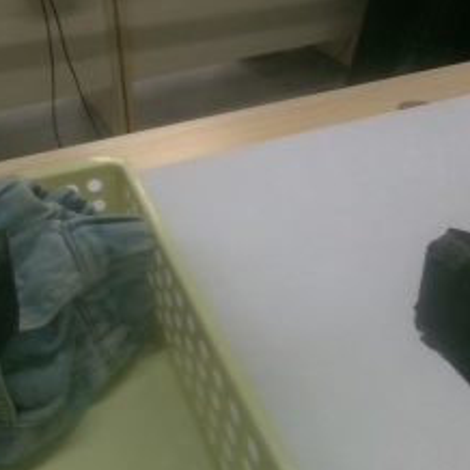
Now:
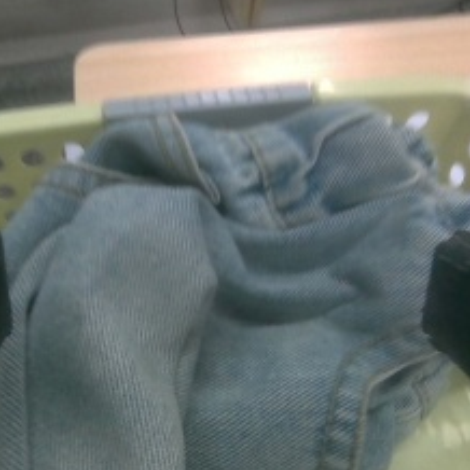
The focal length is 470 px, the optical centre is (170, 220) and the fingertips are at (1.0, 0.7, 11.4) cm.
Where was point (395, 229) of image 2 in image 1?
[38, 241]
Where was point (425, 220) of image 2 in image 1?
[52, 233]
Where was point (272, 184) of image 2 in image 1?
out of view
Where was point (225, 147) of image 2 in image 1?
out of view
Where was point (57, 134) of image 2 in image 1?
out of view
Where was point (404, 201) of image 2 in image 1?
[45, 225]
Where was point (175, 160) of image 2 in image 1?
out of view
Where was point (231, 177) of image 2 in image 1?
out of view
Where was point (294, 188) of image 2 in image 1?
out of view
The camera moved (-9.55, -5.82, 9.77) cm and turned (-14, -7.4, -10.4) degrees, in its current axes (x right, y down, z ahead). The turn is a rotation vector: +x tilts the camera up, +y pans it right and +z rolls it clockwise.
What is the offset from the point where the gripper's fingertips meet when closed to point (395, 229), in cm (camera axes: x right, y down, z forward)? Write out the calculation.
Same point in image 1: (38, 241)
Lens distortion: small
Corrected for the turn = (38, 241) rotated by (14, 7.4, 10.4) degrees = (108, 107)
Disparity in x = 108 − 395 = -287 px
Pixels from centre = 108 − 170 = -62 px
Depth = (focal length × move right − pixels from centre × move ahead) / disparity = (470 × (-9.55) − (-62) × 9.77) / (-287) = (-4488.5 − (-605.74)) / (-287) = -3882.76 / (-287) = 13.5 cm
Right of the camera = (x − centre x) × depth / focal length = (395 − 170) × 13.5 / 470 = 6.5 cm
Down from the camera = (y − centre y) × depth / focal length = (229 − 220) × 13.5 / 470 = 0.3 cm
Offset = (right, down, depth) − fingertips = (6.5, 0.3, 13.5) − (1.0, 0.7, 11.4) = (5.5, -0.4, 2.1) cm
Between the fingers? no
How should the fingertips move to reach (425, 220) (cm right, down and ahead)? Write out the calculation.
Same point in image 1: (52, 233)
Lens distortion: small
Corrected for the turn = (52, 233) rotated by (14, 7.4, 10.4) degrees = (123, 102)
Disparity in x = 123 − 425 = -302 px
Pixels from centre = 123 − 170 = -47 px
Depth = (focal length × move right − pixels from centre × move ahead) / disparity = (470 × (-9.55) − (-47) × 9.77) / (-302) = (-4488.5 − (-459.19)) / (-302) = -4029.31 / (-302) = 13.3 cm
Right of the camera = (x − centre x) × depth / focal length = (425 − 170) × 13.3 / 470 = 7.2 cm
Down from the camera = (y − centre y) × depth / focal length = (220 − 220) × 13.3 / 470 = 0.0 cm
Offset = (right, down, depth) − fingertips = (7.2, 0.0, 13.3) − (1.0, 0.7, 11.4) = (6.2, -0.7, 1.9) cm
Between the fingers? no
